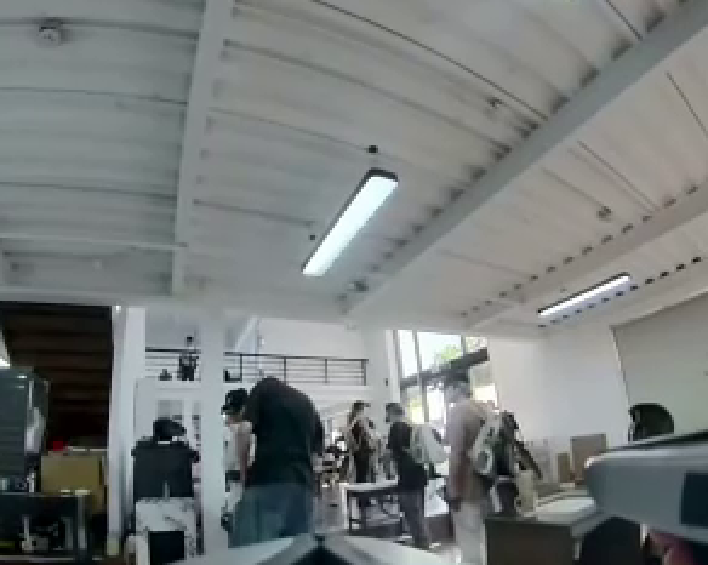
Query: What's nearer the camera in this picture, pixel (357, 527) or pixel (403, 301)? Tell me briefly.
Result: Comparing how far pixel (357, 527) and pixel (403, 301) are from the camera, the nearer is pixel (357, 527).
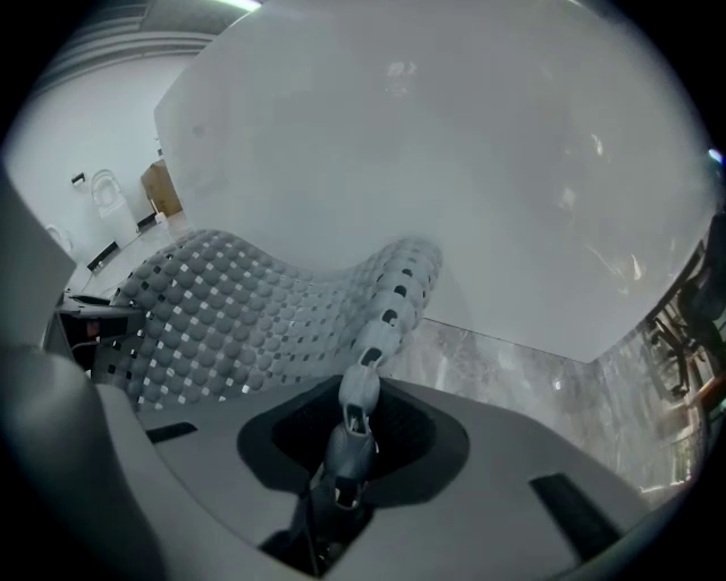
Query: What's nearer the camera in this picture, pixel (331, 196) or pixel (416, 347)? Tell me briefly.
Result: Comparing how far pixel (331, 196) and pixel (416, 347) are from the camera, the nearer is pixel (331, 196).
